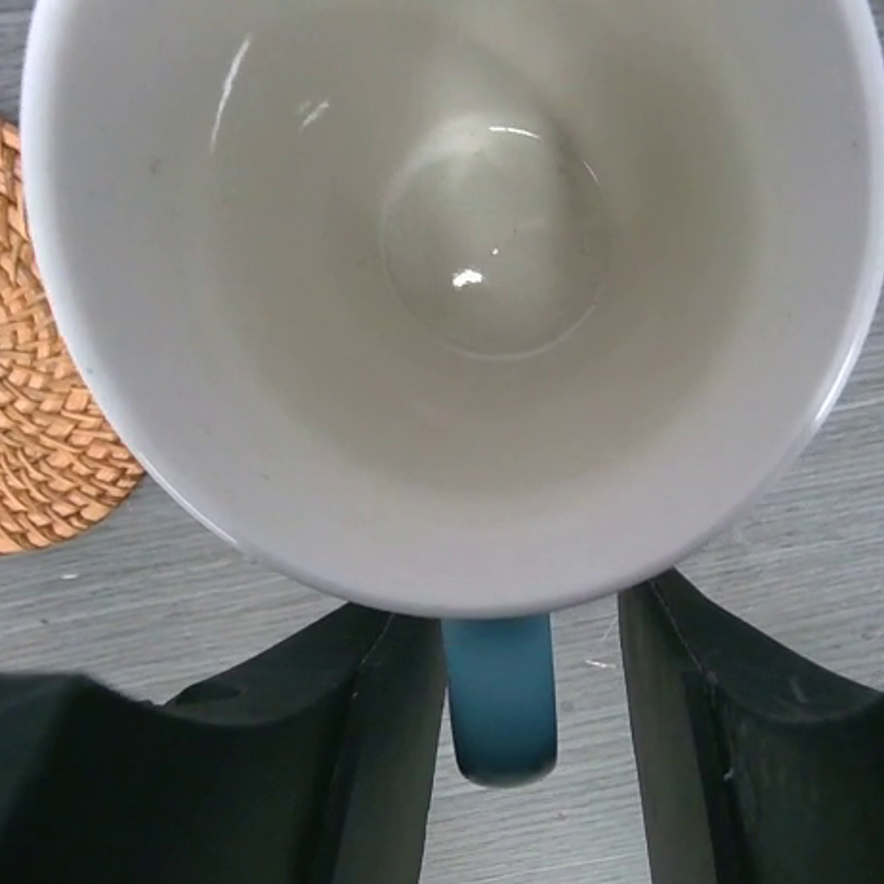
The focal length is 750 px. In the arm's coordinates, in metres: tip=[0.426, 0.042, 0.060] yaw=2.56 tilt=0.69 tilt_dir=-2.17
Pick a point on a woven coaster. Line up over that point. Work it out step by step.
Woven coaster: at (14, 363)
Spot straight below the gripper: (534, 556)
Error right in the picture ≈ -0.126 m
Error up in the picture ≈ 0.037 m
Picture right, in the arm's axes = (cos(yaw), sin(yaw)) = (cos(2.56), sin(2.56)) = (-0.836, 0.549)
Picture up, in the arm's axes = (-sin(yaw), cos(yaw)) = (-0.549, -0.836)
Move = error right × picture right + error up × picture up = -0.126 × (-0.836, 0.549) + 0.037 × (-0.549, -0.836) = (0.085, -0.100) m
New position = tip + move = (0.426, 0.042) + (0.085, -0.100) = (0.511, -0.058) m
Length of the move = √(0.085² + (-0.100)²) = 0.131 m
Already lined up (within 0.02 m)? 0.131 ≥ 0.02, so no
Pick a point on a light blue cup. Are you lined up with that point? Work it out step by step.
Light blue cup: at (457, 287)
Spot straight below the gripper: (534, 556)
Error right in the picture ≈ -0.017 m
Error up in the picture ≈ 0.053 m
Picture right, in the arm's axes = (cos(yaw), sin(yaw)) = (cos(2.56), sin(2.56)) = (-0.836, 0.549)
Picture up, in the arm's axes = (-sin(yaw), cos(yaw)) = (-0.549, -0.836)
Move = error right × picture right + error up × picture up = -0.017 × (-0.836, 0.549) + 0.053 × (-0.549, -0.836) = (-0.015, -0.054) m
New position = tip + move = (0.426, 0.042) + (-0.015, -0.054) = (0.411, -0.012) m
Length of the move = √((-0.015)² + (-0.054)²) = 0.056 m
Lined up (within 0.02 m)? 0.056 ≥ 0.02, so no
